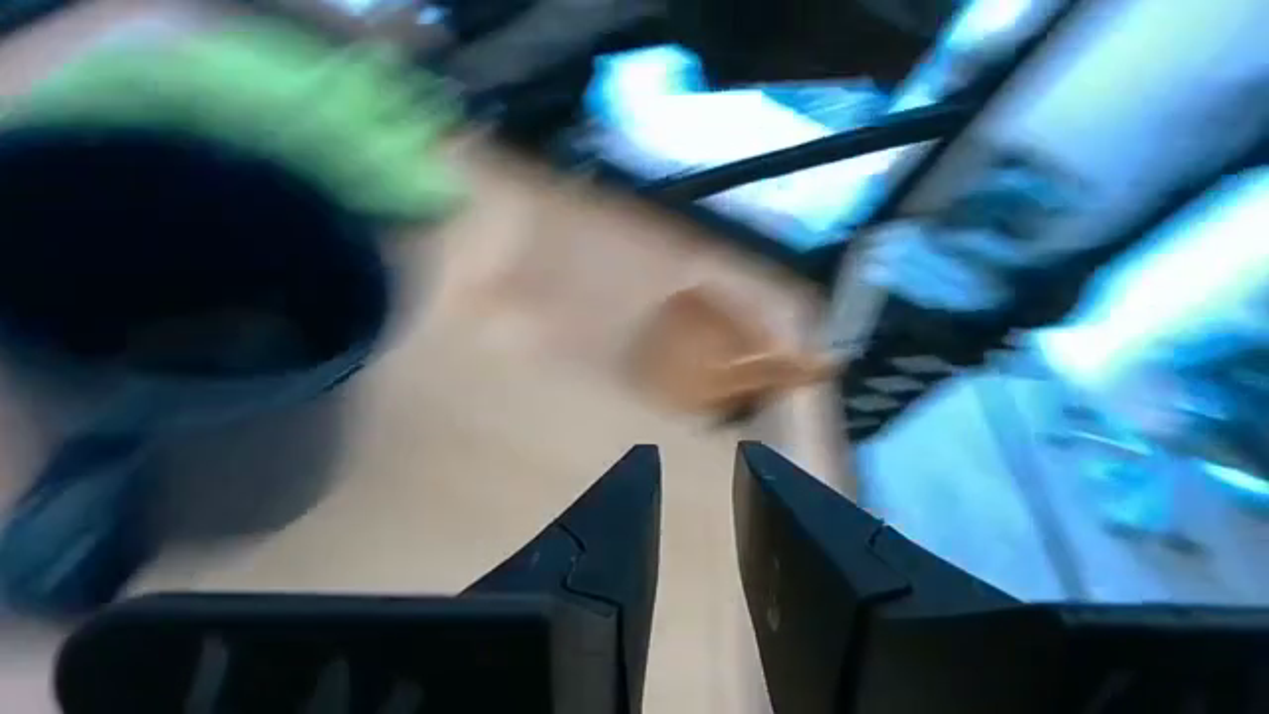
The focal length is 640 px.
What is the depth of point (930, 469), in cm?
214.6
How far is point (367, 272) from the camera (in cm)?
19.1
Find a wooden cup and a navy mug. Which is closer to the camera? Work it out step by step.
Wooden cup: pixel (698, 348), depth ≈ 50.2 cm
Navy mug: pixel (171, 326), depth ≈ 21.7 cm
Compare the depths: 21.7 < 50.2
Answer: navy mug
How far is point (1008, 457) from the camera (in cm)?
240.6
